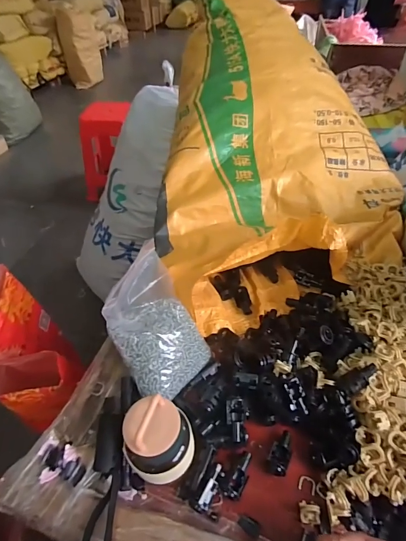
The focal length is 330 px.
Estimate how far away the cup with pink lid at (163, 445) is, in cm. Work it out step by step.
Opposite edges: (157, 394), (157, 485)
Actual size ≈ 10.1 cm
Apparent size = 485 - 394 = 91 px
Distance from the camera = focal length · actual size / apparent size = 330 · 10.1 / 91 = 36.6 cm
